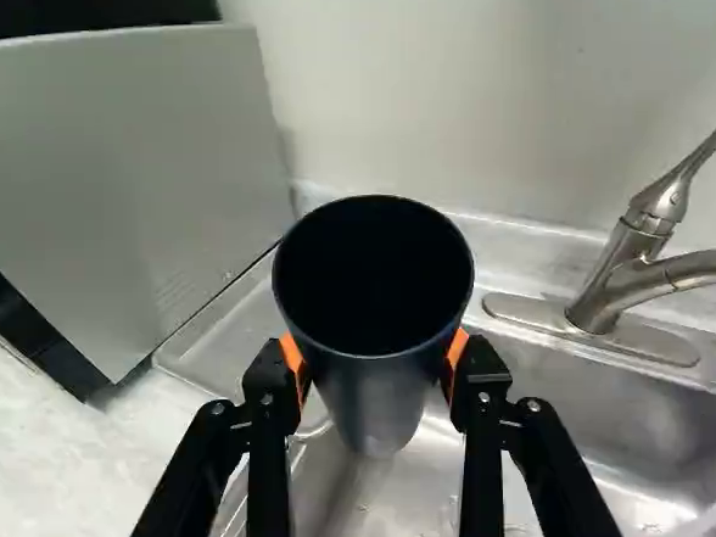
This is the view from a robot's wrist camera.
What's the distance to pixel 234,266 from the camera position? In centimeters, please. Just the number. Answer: 43.1
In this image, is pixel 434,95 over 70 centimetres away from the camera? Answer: no
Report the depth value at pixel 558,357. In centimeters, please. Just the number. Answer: 35.6
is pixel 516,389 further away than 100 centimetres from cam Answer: no
